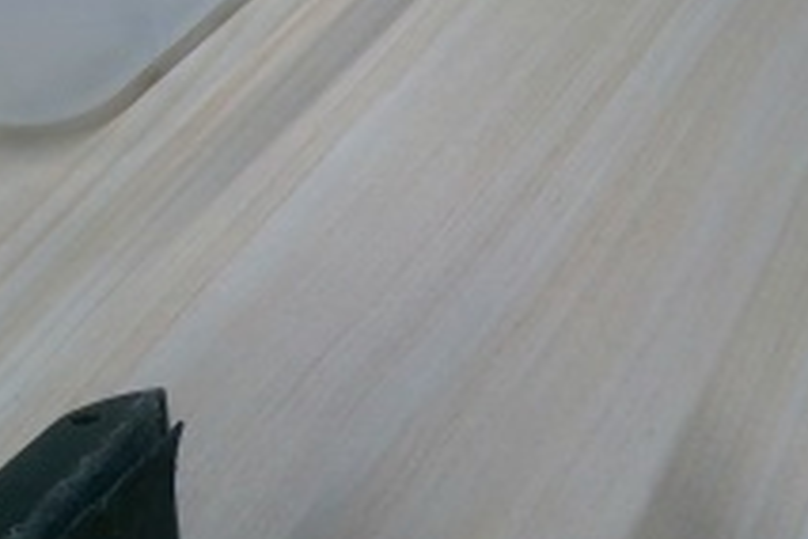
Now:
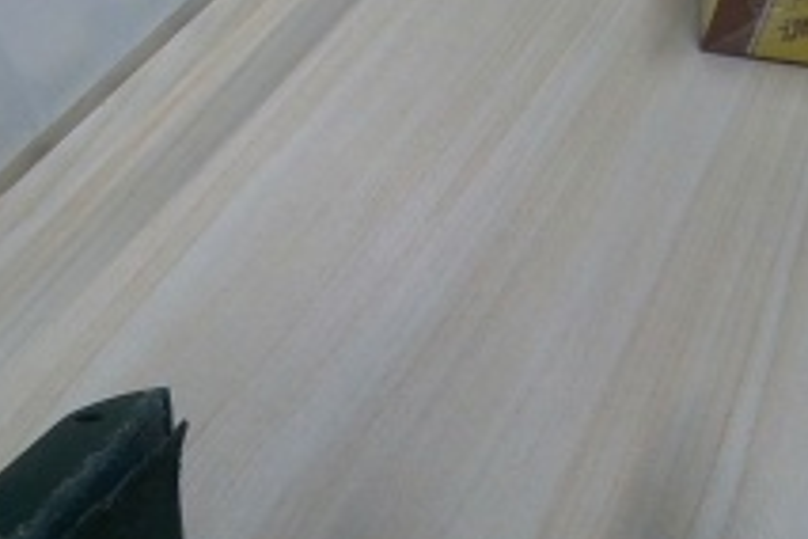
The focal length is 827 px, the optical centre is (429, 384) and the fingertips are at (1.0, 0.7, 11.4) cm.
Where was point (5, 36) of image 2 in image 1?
out of view
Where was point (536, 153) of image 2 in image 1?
[654, 103]
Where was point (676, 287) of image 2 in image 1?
[799, 242]
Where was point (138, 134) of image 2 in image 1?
[251, 65]
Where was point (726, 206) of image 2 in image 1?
out of view
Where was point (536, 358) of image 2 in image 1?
[657, 306]
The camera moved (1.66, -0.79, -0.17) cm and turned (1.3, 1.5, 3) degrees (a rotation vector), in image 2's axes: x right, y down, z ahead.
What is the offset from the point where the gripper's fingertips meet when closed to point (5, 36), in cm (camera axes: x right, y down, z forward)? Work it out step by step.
In image 1: out of view, so can't triangulate
Depth ≈ 14.2 cm
Right of the camera = (x - centre x) × depth / focal length = (5 - 429) × 14.2 / 827 = -7.3 cm
Down from the camera = (y - centre y) × depth / focal length = (36 - 384) × 14.2 / 827 = -6.0 cm
From the fingertips = (right, down, depth) - fingertips = (-7.3, -6.0, 14.2) - (1.0, 0.7, 11.4) = (-8.3, -6.7, 2.8) cm
Between the fingers? no
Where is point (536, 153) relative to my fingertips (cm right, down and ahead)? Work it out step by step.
In image 1: (654, 103)
Lens distortion: small
With the camera's turn undone = (654, 103) rotated by (-1.3, -1.5, -3) degrees = (615, 115)
Parallax in x = 615 - 536 = 79 px
Pixels from centre = 615 - 429 = 186 px
Depth = (focal length × move right - pixels from centre × move ahead) / parallax = (827 × 1.66 - 186 × (-0.17)) / 79 = (1372.82 - (-31.62)) / 79 = 1404.44 / 79 = 17.8 cm
Right of the camera = (x - centre x) × depth / focal length = (536 - 429) × 17.8 / 827 = 2.3 cm
Down from the camera = (y - centre y) × depth / focal length = (153 - 384) × 17.8 / 827 = -5.0 cm
From the fingertips = (right, down, depth) - fingertips = (2.3, -5.0, 17.8) - (1.0, 0.7, 11.4) = (1.3, -5.7, 6.4) cm
Between the fingers? no
